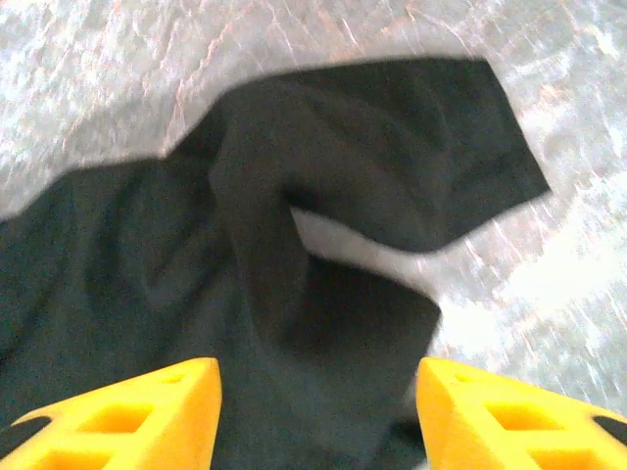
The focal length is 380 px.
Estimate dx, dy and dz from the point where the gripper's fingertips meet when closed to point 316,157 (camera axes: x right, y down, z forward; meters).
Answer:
(-0.001, -0.065, 0.059)

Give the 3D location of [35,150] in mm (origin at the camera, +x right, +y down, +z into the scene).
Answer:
(-123, -36, 165)

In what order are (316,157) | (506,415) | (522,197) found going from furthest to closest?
(522,197), (316,157), (506,415)

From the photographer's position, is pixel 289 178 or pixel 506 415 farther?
pixel 289 178

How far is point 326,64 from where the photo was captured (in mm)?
159

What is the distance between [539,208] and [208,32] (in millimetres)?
163

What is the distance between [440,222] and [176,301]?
12.3 cm

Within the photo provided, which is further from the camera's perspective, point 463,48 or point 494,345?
point 494,345

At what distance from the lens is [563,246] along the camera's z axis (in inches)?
7.00

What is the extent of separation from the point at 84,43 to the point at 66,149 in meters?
0.04

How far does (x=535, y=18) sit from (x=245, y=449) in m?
0.24

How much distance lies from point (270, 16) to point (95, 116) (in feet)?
0.28

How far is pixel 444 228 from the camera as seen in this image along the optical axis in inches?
6.78

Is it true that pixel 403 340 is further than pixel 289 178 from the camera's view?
Yes

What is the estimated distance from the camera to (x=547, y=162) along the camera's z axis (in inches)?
6.65

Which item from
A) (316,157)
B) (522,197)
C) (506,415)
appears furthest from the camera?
(522,197)

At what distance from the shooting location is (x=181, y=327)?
177 mm

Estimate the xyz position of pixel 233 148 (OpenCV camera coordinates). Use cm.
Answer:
(-3.3, -3.3, 15.1)

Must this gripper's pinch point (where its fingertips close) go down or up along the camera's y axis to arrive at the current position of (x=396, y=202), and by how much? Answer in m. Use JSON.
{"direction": "up", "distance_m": 0.048}

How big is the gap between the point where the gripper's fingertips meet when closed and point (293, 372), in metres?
0.09

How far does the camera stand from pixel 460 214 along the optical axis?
0.17m

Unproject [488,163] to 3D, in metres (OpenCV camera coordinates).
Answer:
(0.075, -0.030, 0.168)

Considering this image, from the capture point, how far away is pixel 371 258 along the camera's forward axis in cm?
17.8

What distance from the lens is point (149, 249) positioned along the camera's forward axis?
0.16 meters

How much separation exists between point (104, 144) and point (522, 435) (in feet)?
0.58

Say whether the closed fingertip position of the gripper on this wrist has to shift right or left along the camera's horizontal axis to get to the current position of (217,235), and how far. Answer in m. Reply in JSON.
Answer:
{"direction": "left", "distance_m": 0.044}

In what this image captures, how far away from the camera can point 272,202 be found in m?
0.16
